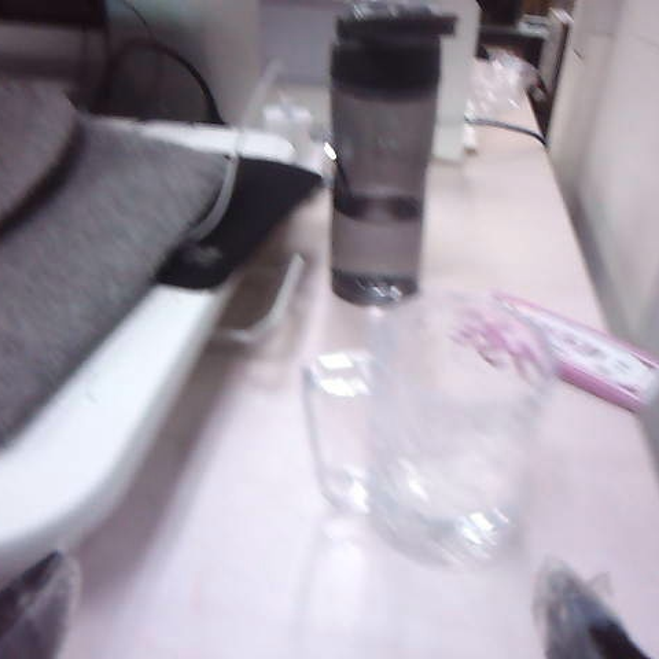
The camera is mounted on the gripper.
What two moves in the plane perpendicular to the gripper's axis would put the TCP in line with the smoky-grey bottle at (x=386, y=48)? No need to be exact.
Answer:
2 centimeters right, 5 centimeters up
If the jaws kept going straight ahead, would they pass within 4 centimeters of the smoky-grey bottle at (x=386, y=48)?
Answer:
no
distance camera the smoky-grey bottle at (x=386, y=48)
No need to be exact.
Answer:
approx. 36 centimeters
